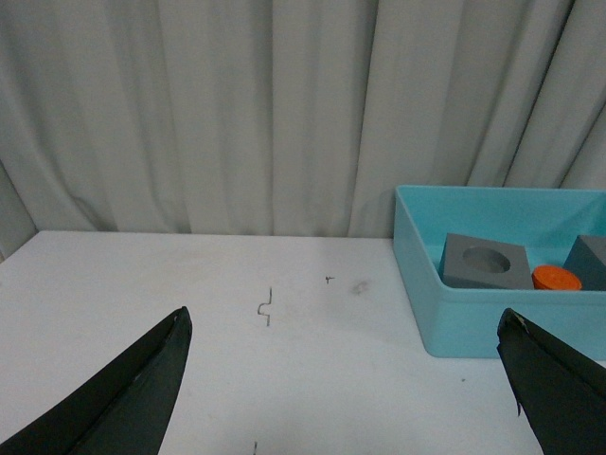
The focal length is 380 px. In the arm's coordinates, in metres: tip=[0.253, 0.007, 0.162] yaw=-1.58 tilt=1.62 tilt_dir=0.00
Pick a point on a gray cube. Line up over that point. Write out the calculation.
Gray cube: at (474, 263)
Spot straight below the gripper: below the picture
Gap right in the picture ≈ 0.194 m
Gap up in the picture ≈ 0.288 m
Picture right, in the arm's axes = (cos(yaw), sin(yaw)) = (cos(-1.58), sin(-1.58)) = (-0.009, -1.000)
Picture up, in the arm's axes = (-sin(yaw), cos(yaw)) = (1.000, -0.009)
Move = gap right × picture right + gap up × picture up = 0.194 × (-0.009, -1.000) + 0.288 × (1.000, -0.009) = (0.286, -0.197) m
Goal = tip + move = (0.253, 0.007) + (0.286, -0.197) = (0.539, -0.190) m
Length of the move = √(0.286² + (-0.197)²) = 0.347 m
Already lined up (within 0.02 m)? 0.347 ≥ 0.02, so no
